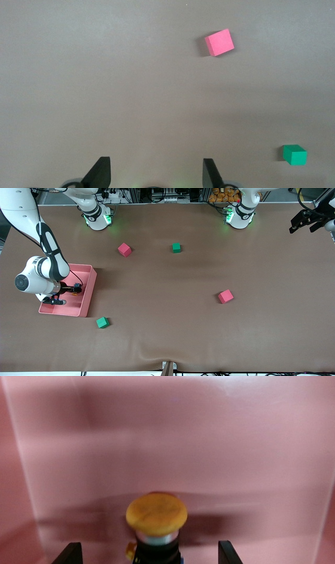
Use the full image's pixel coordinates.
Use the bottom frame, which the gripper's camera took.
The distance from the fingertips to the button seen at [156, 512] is 1.0 inches.
